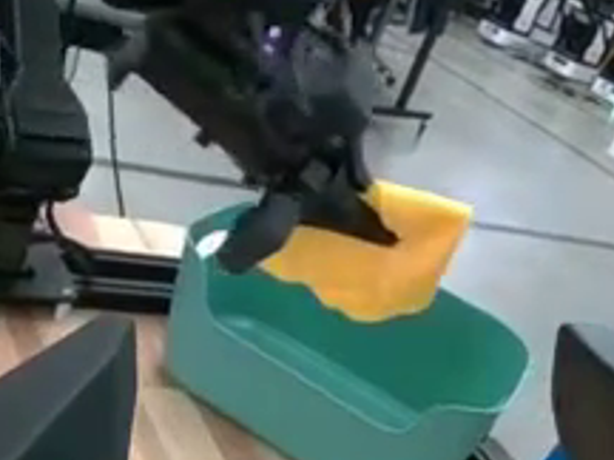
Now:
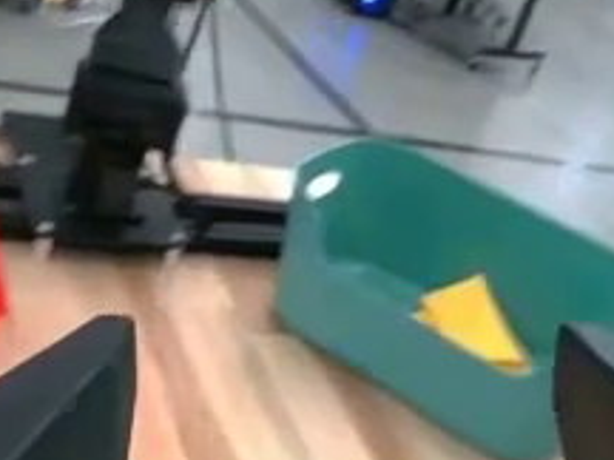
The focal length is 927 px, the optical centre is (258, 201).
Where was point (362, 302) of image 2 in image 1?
[248, 357]
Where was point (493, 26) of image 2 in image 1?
[383, 86]
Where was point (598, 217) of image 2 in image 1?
[477, 274]
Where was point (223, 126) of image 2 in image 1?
[114, 176]
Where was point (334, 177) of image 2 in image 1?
[224, 234]
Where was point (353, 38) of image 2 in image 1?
hidden
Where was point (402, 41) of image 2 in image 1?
hidden
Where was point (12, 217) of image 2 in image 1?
out of view
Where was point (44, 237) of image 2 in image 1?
out of view
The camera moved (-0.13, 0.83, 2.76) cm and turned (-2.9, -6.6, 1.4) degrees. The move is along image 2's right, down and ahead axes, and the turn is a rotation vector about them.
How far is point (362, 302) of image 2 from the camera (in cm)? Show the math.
Match in image 1: (248, 357)
Lens distortion: small
Corrected for the turn = (248, 357) rotated by (2.9, 6.6, -1.4) degrees = (358, 309)
Disparity in y = 309 − 302 = 7 px, too small to triangulate
Depth by eye ≈ 66.1 cm
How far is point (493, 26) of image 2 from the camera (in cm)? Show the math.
Match in image 1: (383, 86)
Lens distortion: small
Corrected for the turn = (383, 86) rotated by (2.9, 6.6, -1.4) degrees = (492, 30)
Disparity in y = 30 − 26 = 4 px, too small to triangulate
Depth by eye ≈ 536.7 cm
